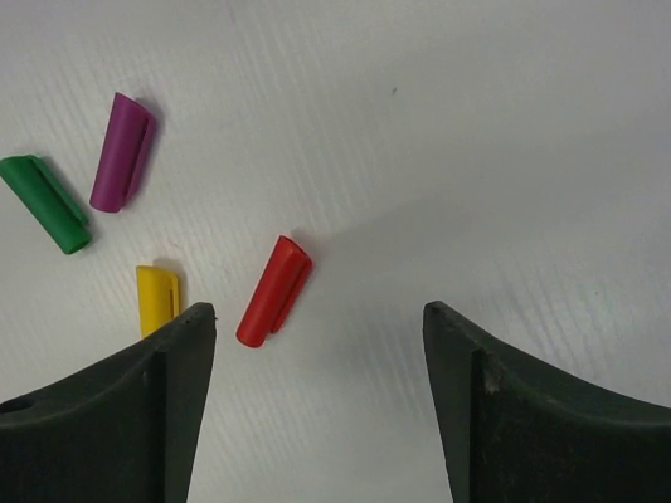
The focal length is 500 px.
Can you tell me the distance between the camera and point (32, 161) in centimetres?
18.1

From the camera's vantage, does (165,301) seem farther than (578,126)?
Yes

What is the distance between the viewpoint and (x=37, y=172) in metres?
0.180

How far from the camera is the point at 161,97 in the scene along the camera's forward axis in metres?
0.175

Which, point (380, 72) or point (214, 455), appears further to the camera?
point (214, 455)

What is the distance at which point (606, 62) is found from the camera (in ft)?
0.508

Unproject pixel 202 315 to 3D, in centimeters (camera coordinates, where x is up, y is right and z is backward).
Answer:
(-1.7, -3.6, -13.3)

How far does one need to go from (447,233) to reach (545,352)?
5.4cm

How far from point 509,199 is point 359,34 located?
0.240ft

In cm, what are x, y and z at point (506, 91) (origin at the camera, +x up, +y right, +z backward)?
(5.1, 5.5, -16.0)

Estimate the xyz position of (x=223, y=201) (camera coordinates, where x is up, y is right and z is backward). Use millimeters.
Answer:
(18, -41, -178)

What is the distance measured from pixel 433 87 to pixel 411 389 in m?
0.105

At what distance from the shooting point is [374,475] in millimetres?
187

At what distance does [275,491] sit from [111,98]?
6.40 inches

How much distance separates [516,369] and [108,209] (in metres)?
0.149

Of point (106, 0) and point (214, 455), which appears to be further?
point (214, 455)

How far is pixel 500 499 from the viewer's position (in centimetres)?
8.6

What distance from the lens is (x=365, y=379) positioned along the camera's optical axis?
181 millimetres

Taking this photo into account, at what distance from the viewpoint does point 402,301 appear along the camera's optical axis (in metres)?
0.175

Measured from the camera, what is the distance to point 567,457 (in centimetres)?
6.3

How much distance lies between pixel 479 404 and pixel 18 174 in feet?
0.575

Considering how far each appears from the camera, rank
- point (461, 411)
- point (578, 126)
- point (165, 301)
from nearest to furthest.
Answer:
1. point (461, 411)
2. point (578, 126)
3. point (165, 301)

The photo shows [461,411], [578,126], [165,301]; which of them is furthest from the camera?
[165,301]
